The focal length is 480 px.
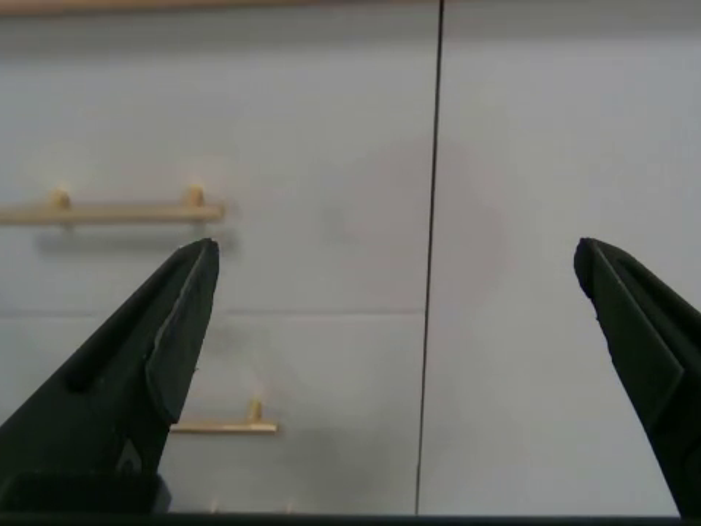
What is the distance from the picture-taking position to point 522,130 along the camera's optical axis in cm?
28.2

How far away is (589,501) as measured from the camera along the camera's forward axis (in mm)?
628

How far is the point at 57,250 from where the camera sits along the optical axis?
0.359 metres

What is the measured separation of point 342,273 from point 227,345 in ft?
0.441

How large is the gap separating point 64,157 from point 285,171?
14.0 centimetres

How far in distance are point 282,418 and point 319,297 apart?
0.607 feet

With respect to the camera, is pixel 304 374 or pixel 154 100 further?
pixel 304 374

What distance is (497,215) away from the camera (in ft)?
1.063

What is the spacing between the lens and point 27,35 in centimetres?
25.7

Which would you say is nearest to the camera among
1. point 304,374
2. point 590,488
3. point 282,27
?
point 282,27

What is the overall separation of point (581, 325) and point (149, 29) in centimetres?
37.4

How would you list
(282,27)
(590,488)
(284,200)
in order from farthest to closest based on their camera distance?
1. (590,488)
2. (284,200)
3. (282,27)

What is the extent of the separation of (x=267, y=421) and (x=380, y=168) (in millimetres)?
315

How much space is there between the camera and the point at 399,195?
316 millimetres

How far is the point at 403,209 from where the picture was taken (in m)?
0.323

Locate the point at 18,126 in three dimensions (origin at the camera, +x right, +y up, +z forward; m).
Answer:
(-0.202, 0.083, 0.294)

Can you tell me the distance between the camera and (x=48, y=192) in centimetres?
32.6

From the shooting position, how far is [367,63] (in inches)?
10.18

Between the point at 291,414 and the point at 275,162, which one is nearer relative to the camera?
the point at 275,162

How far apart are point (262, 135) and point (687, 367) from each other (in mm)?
256

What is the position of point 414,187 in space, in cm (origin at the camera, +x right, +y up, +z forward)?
(4.2, 4.9, 31.1)

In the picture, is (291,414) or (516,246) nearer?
(516,246)

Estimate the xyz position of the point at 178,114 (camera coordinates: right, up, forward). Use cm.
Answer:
(-10.1, 8.8, 28.4)
